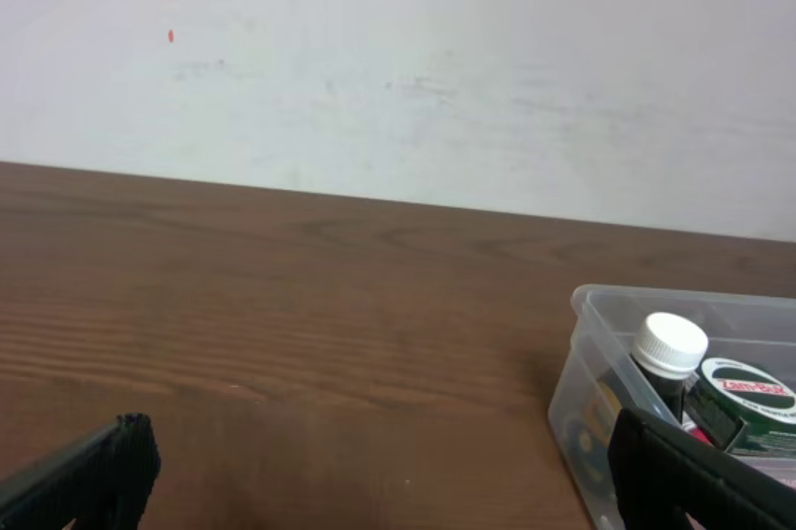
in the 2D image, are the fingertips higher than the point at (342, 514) yes
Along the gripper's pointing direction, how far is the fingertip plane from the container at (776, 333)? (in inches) 7.7
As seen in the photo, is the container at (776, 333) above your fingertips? yes
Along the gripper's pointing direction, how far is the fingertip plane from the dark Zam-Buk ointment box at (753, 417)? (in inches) 4.9
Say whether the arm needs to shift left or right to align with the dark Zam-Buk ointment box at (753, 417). right
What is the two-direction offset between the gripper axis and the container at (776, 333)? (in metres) right 0.272, down 0.108
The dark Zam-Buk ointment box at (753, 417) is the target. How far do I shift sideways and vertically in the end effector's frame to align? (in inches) right 8.1, down 4.5
